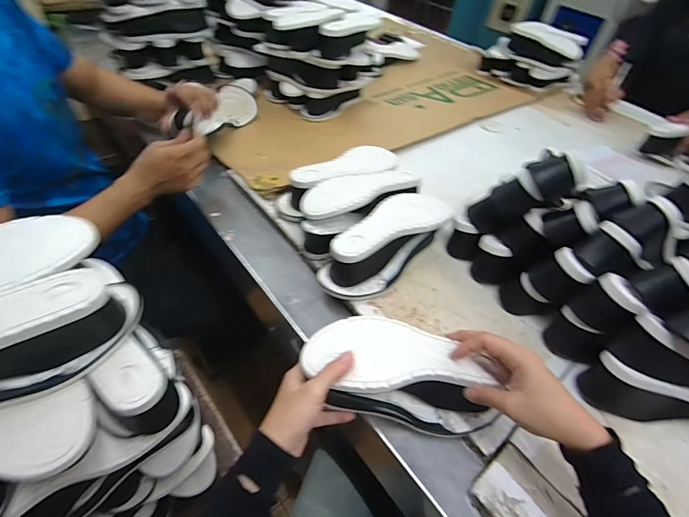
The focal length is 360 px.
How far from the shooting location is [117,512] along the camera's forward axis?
17.08 inches

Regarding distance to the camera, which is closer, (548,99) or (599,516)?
(599,516)

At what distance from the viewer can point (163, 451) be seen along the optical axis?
16.94 inches

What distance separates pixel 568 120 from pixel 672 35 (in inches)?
16.82

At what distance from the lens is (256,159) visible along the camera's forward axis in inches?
29.82

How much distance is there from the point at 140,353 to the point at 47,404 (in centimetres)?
8.2

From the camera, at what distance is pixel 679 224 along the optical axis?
0.623m

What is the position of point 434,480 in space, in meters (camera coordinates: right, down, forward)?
(0.099, 0.246, 0.395)

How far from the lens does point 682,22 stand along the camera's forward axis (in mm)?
1009

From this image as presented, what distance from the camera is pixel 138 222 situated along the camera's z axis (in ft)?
2.657

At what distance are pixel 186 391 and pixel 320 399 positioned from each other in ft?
0.556

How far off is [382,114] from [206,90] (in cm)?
42.7

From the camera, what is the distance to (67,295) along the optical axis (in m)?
0.321

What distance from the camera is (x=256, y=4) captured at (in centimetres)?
87.5

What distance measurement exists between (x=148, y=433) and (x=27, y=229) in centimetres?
24.1

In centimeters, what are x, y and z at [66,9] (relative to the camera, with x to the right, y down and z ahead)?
(-93.7, -84.0, 120.5)

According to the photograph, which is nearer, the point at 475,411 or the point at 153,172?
the point at 475,411

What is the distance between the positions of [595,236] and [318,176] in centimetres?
41.4

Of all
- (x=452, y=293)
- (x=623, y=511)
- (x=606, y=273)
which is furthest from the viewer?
(x=452, y=293)

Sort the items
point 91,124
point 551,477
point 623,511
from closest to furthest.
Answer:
point 623,511, point 551,477, point 91,124

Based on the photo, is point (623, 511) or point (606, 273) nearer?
point (623, 511)

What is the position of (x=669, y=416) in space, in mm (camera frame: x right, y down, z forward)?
(404, 196, 444)

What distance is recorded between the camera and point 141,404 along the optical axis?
0.335 metres
